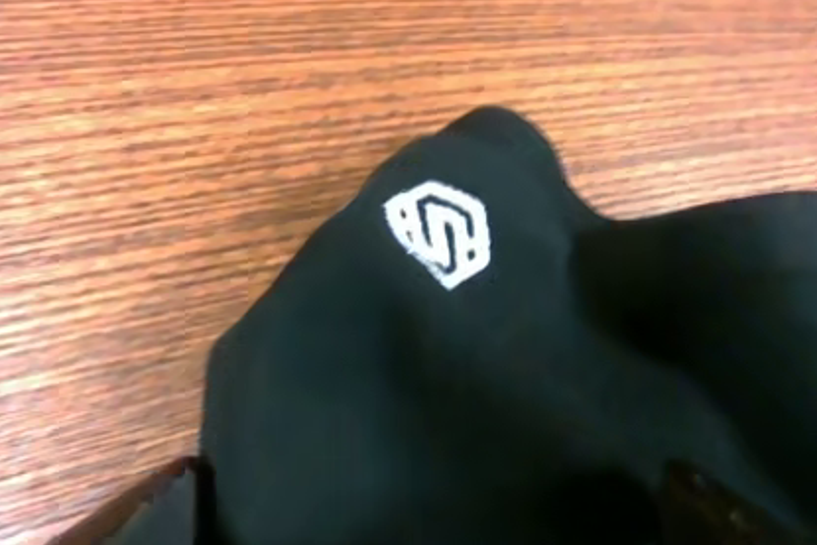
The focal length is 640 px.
[INFO] gripper-frame up/down to the white logo: Up 1.0 inches
[INFO] tool tip to the white logo along axis: 1.5 inches
